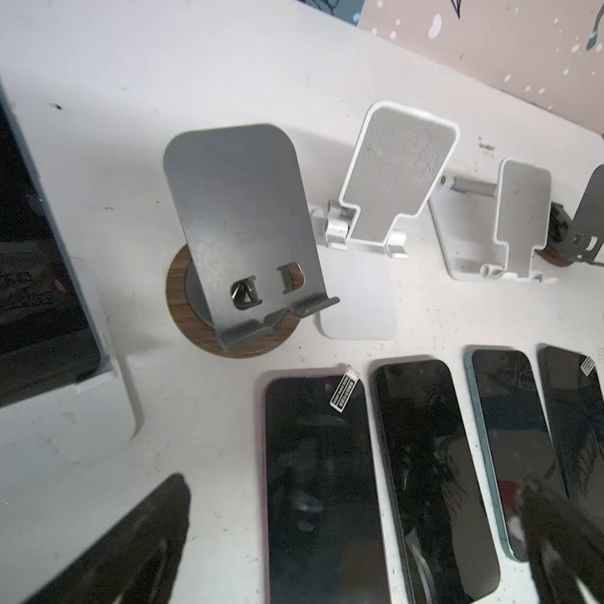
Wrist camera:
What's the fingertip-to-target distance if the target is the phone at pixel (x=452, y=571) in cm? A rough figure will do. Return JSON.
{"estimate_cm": 18}
